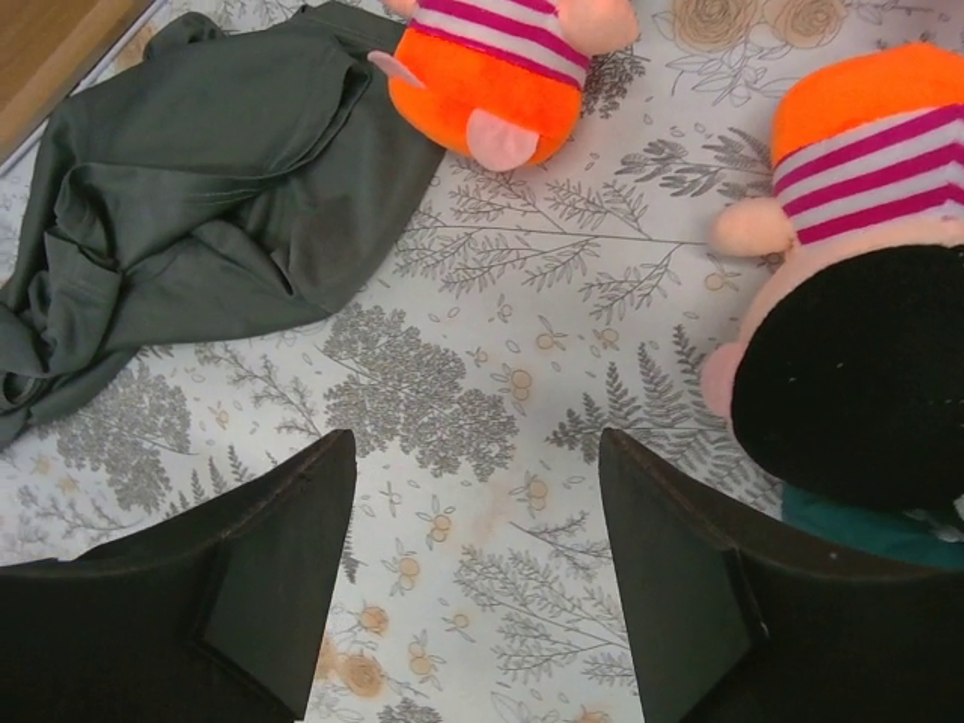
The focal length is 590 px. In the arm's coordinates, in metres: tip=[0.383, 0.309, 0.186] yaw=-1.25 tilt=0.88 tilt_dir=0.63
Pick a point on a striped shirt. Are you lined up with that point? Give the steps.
Striped shirt: at (892, 169)
Spot straight below the gripper: (593, 391)
Offset right in the picture ≈ 0.112 m
Offset up in the picture ≈ 0.083 m
Picture right, in the arm's axes = (cos(yaw), sin(yaw)) = (cos(-1.25), sin(-1.25)) = (0.315, -0.949)
Picture up, in the arm's axes = (-sin(yaw), cos(yaw)) = (0.949, 0.315)
Move = offset right × picture right + offset up × picture up = 0.112 × (0.315, -0.949) + 0.083 × (0.949, 0.315) = (0.114, -0.080) m
Target = tip + move = (0.383, 0.309) + (0.114, -0.080) = (0.497, 0.229) m
Distance to move = √(0.114² + (-0.080)²) = 0.139 m
Lined up (within 0.02 m)? 0.139 ≥ 0.02, so no
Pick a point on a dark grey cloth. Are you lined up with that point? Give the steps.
Dark grey cloth: at (226, 187)
Spot straight below the gripper: (593, 391)
Offset right in the picture ≈ -0.203 m
Offset up in the picture ≈ 0.113 m
Picture right, in the arm's axes = (cos(yaw), sin(yaw)) = (cos(-1.25), sin(-1.25)) = (0.315, -0.949)
Picture up, in the arm's axes = (-sin(yaw), cos(yaw)) = (0.949, 0.315)
Move = offset right × picture right + offset up × picture up = -0.203 × (0.315, -0.949) + 0.113 × (0.949, 0.315) = (0.043, 0.228) m
Target = tip + move = (0.383, 0.309) + (0.043, 0.228) = (0.426, 0.537) m
Distance to move = √(0.043² + 0.228²) = 0.232 m
Lined up (within 0.02 m)? 0.232 ≥ 0.02, so no
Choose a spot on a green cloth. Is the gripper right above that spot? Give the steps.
Green cloth: at (892, 535)
Spot straight below the gripper: (593, 391)
Offset right in the picture ≈ 0.117 m
Offset up in the picture ≈ -0.042 m
Picture right, in the arm's axes = (cos(yaw), sin(yaw)) = (cos(-1.25), sin(-1.25)) = (0.315, -0.949)
Picture up, in the arm's axes = (-sin(yaw), cos(yaw)) = (0.949, 0.315)
Move = offset right × picture right + offset up × picture up = 0.117 × (0.315, -0.949) + (-0.042) × (0.949, 0.315) = (-0.003, -0.124) m
Target = tip + move = (0.383, 0.309) + (-0.003, -0.124) = (0.380, 0.185) m
Distance to move = √((-0.003)² + (-0.124)²) = 0.124 m
Lined up (within 0.02 m)? 0.124 ≥ 0.02, so no
